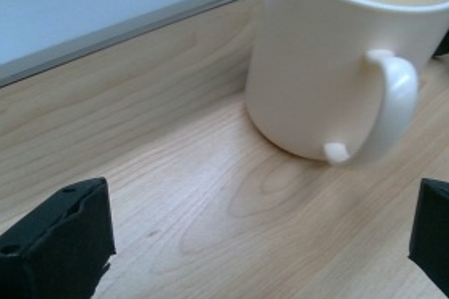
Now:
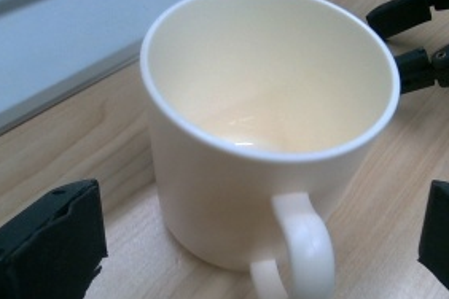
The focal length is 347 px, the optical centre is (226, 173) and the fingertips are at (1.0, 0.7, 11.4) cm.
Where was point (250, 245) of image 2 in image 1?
[330, 121]
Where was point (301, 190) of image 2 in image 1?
[389, 48]
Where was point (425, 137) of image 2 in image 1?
out of view
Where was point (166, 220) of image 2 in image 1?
[251, 114]
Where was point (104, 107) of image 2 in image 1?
[196, 35]
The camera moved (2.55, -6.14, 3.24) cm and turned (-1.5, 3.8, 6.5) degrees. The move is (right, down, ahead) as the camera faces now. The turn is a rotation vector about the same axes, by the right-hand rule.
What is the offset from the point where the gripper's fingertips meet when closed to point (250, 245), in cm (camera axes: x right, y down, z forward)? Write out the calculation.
Match in image 1: (330, 121)
Lens distortion: small
With the camera's turn undone = (330, 121) rotated by (1.5, -3.8, -6.5) degrees = (299, 103)
Disparity in y = 103 - 245 = -142 px
Pixels from centre = 103 - 173 = -70 px
Depth = (focal length * move down - pixels from centre * move ahead) / disparity = (347 * (-6.14) - (-70) * 3.24) / (-142) = (-2130.58 - (-226.8)) / (-142) = -1903.78 / (-142) = 13.4 cm
Right of the camera = (x - centre x) * depth / focal length = (250 - 226) * 13.4 / 347 = 0.9 cm
Down from the camera = (y - centre y) * depth / focal length = (245 - 173) * 13.4 / 347 = 2.8 cm
From the fingertips = (right, down, depth) - fingertips = (0.9, 2.8, 13.4) - (1.0, 0.7, 11.4) = (-0.1, 2.1, 2.0) cm
Between the fingers? no
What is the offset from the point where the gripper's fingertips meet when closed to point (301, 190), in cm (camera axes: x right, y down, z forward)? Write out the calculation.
Match in image 1: (389, 48)
Lens distortion: small
With the camera's turn undone = (389, 48) rotated by (1.5, -3.8, -6.5) degrees = (348, 25)
Disparity in y = 25 - 190 = -165 px
Pixels from centre = 25 - 173 = -148 px
Depth = (focal length * move down - pixels from centre * move ahead) / disparity = (347 * (-6.14) - (-148) * 3.24) / (-165) = (-2130.58 - (-479.52)) / (-165) = -1651.06 / (-165) = 10.0 cm
Right of the camera = (x - centre x) * depth / focal length = (301 - 226) * 10.0 / 347 = 2.2 cm
Down from the camera = (y - centre y) * depth / focal length = (190 - 173) * 10.0 / 347 = 0.5 cm
From the fingertips = (right, down, depth) - fingertips = (2.2, 0.5, 10.0) - (1.0, 0.7, 11.4) = (1.2, -0.2, -1.4) cm
Between the fingers? yes
